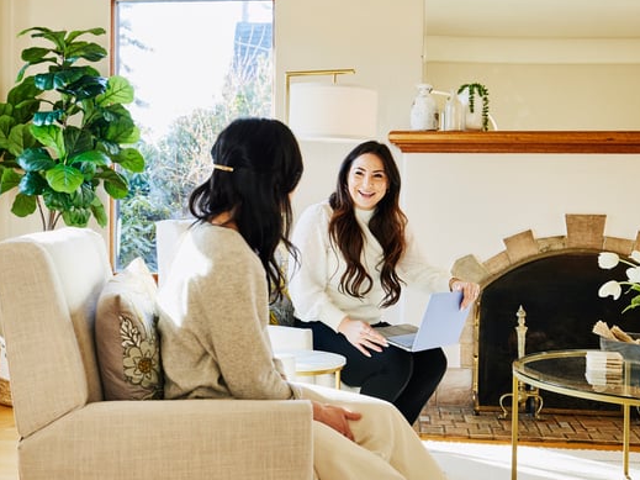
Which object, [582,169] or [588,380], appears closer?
[588,380]

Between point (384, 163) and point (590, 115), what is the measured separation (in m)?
1.58

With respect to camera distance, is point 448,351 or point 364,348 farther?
point 448,351

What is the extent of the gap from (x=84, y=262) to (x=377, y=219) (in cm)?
141

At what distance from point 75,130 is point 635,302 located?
2.73m

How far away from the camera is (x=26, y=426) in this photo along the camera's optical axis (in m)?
1.65

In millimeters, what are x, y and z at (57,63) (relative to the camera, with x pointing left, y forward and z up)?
(1363, 4207, 915)

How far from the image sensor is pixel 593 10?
4.24 metres

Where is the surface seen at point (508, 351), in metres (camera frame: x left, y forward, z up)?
(-0.96, 4.25, -0.57)

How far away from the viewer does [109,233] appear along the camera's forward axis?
4.57 meters

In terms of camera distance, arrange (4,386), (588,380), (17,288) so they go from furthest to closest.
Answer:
1. (4,386)
2. (588,380)
3. (17,288)

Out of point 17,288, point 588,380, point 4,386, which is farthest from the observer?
point 4,386

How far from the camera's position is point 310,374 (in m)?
2.68

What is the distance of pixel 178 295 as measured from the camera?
5.88 ft

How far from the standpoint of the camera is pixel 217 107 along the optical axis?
4.56 m

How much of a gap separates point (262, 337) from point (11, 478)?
1707 mm

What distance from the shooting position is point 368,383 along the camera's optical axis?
115 inches

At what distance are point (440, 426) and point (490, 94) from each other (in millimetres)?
1676

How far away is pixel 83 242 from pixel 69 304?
29 cm

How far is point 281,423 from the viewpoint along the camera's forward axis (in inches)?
65.7

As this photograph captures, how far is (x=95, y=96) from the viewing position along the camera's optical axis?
4105 mm

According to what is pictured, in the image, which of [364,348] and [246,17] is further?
[246,17]

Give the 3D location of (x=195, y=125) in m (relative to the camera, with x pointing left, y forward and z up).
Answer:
(0.70, 4.57, 0.64)
